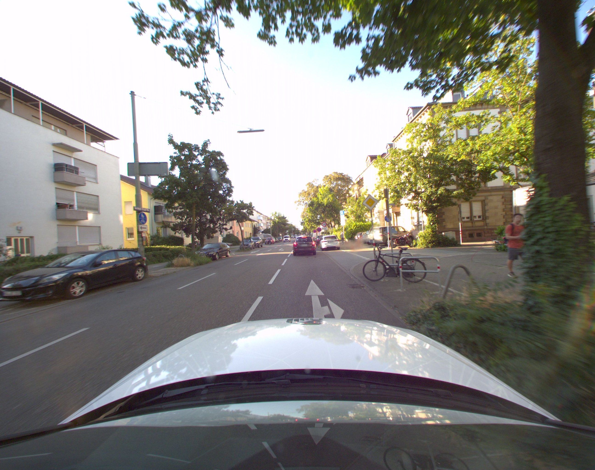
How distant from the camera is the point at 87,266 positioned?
7.57m

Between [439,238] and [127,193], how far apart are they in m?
34.0

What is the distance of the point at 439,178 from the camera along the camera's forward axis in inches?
643

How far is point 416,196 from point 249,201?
21.1 meters

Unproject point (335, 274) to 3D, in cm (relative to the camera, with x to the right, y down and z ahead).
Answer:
(131, 153, 852)

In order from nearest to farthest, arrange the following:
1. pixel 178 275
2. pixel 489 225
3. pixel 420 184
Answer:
pixel 178 275 < pixel 420 184 < pixel 489 225

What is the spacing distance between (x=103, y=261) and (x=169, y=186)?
21.7 feet

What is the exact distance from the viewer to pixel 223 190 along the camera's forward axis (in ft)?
55.4

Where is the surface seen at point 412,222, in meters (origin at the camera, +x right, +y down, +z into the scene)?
(13.00, -1.33, 26.02)

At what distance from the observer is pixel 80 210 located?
18.2m

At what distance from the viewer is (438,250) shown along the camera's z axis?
14937 millimetres

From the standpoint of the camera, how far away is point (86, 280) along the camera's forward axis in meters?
7.42

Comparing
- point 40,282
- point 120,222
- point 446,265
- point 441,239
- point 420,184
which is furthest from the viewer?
point 120,222

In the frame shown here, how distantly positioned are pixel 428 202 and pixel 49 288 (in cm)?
2287

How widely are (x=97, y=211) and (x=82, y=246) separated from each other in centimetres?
394

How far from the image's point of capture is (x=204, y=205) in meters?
18.0

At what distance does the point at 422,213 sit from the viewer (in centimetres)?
1923

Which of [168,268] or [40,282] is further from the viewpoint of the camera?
[168,268]

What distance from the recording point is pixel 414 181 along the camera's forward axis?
16911mm

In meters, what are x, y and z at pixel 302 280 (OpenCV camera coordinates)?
(0.04, 1.56, 7.48)

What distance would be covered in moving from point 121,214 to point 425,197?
29.0 metres

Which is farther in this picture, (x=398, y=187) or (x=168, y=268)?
(x=398, y=187)

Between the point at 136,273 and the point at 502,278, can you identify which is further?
the point at 136,273
